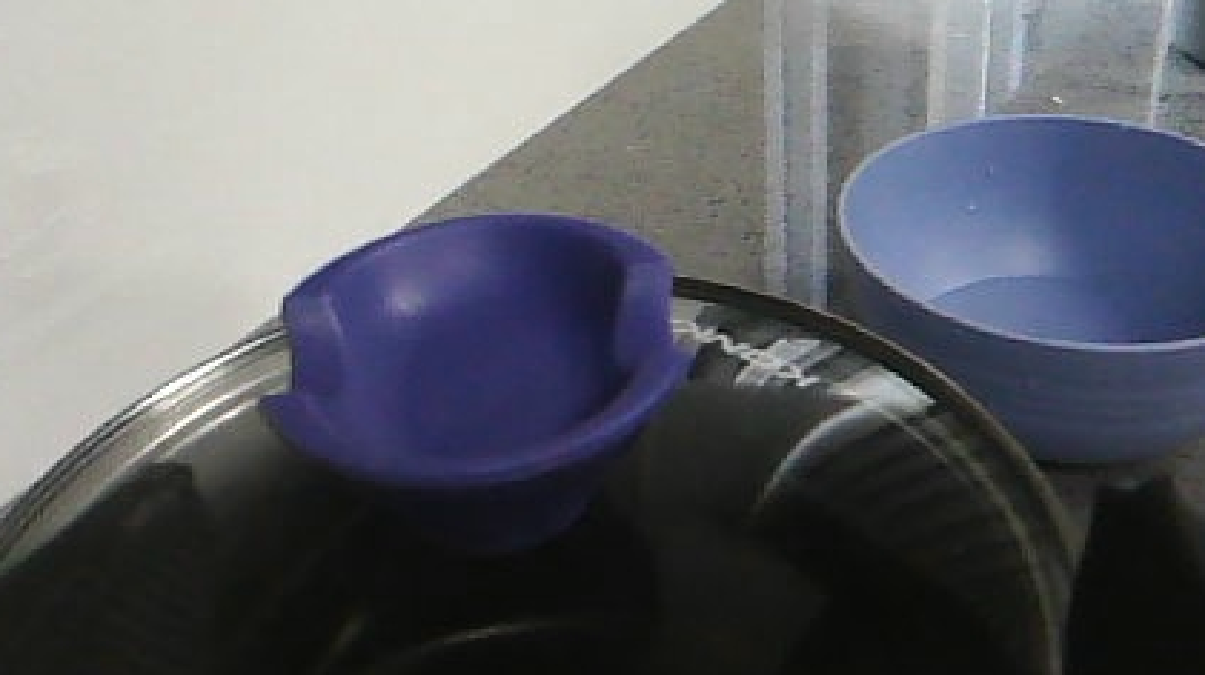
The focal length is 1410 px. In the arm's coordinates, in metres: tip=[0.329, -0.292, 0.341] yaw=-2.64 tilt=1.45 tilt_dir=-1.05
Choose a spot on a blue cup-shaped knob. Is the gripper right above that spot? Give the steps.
Blue cup-shaped knob: pixel (485, 373)
Going straight down, the gripper lands: below the image
Error right in the image: about -0.026 m
Error up in the image: about 0.078 m
Image right, in the arm's axes = (cos(yaw), sin(yaw)) = (cos(-2.64), sin(-2.64)) = (-0.877, -0.481)
Image up, in the arm's axes = (-sin(yaw), cos(yaw)) = (0.481, -0.877)
Move = error right * image right + error up * image up = -0.026 * (-0.877, -0.481) + 0.078 * (0.481, -0.877) = (0.060, -0.056) m
New position = tip + move = (0.329, -0.292) + (0.060, -0.056) = (0.389, -0.348) m
Distance to move = sqrt(0.060^2 + (-0.056)^2) = 0.082 m
Lined up (within 0.02 m)? 0.082 >= 0.02, so no
